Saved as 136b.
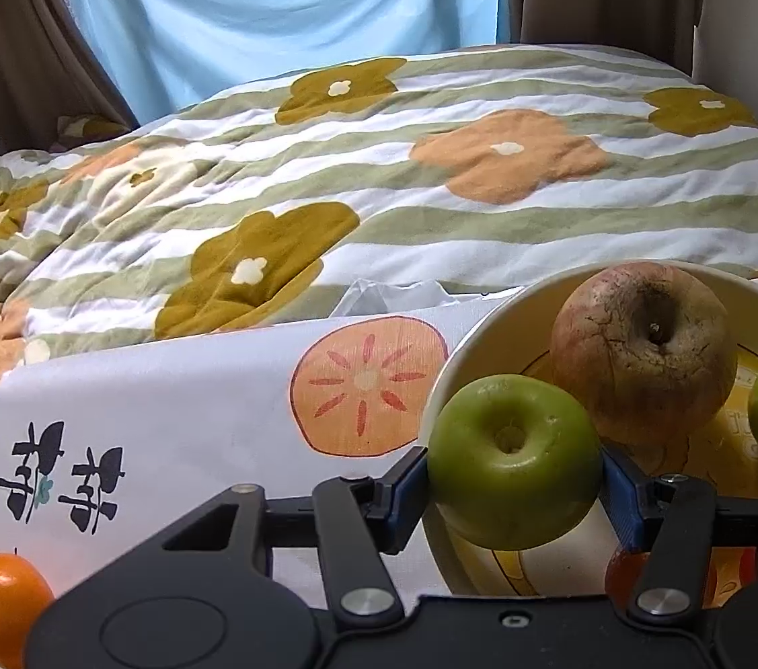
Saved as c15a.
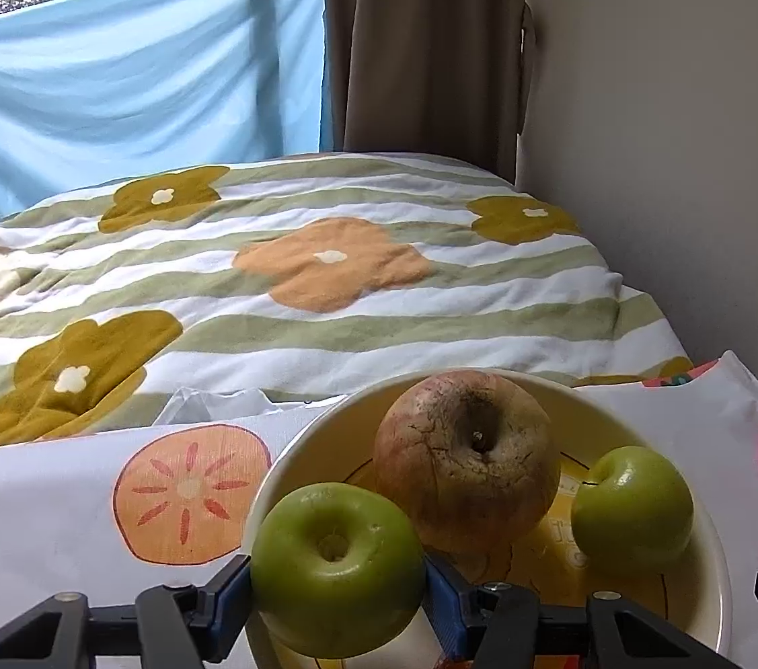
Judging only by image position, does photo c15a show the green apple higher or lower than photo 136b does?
Lower
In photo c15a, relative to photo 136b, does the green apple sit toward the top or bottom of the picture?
Bottom
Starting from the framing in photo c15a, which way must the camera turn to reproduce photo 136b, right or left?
Left
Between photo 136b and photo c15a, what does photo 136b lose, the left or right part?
Right
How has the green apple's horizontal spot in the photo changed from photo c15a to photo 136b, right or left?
Right
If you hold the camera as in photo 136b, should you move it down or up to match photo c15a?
Up
